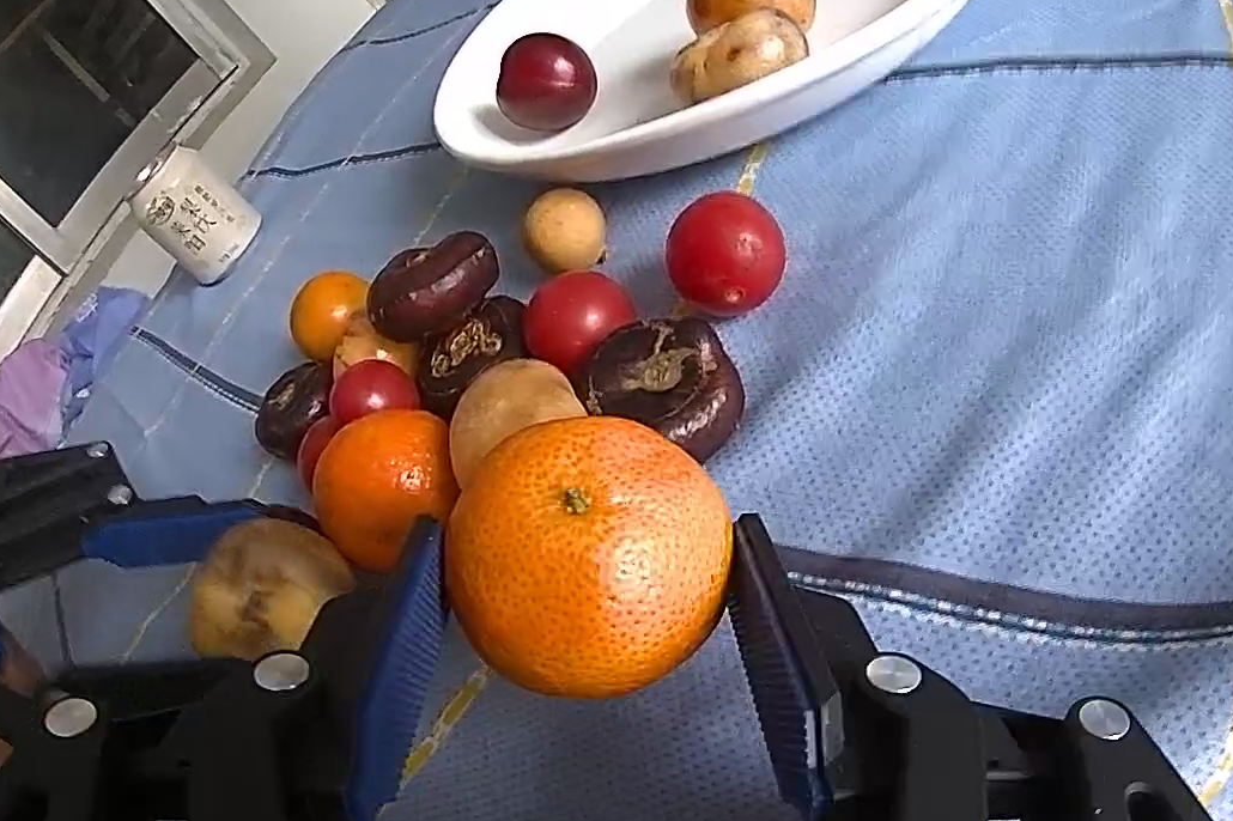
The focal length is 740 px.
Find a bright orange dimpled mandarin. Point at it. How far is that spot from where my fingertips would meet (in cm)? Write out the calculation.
Where the fingertips would meet: pixel (598, 549), depth ≈ 12.9 cm
Bright orange dimpled mandarin: pixel (589, 537), depth ≈ 10.1 cm
Forward = object depth - fingertip depth = 10.1 - 12.9 = -2.8 cm
Right of the fingertips ≈ -0.1 cm
Down from the fingertips ≈ -1.0 cm
Straight-line distance = √(forward² + right² + down²) = √((-2.8)² + (-0.1)² + (-1.0)²) = 3.0 cm
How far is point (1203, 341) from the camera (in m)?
0.116
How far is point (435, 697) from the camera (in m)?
0.167
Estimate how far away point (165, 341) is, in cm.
45.5
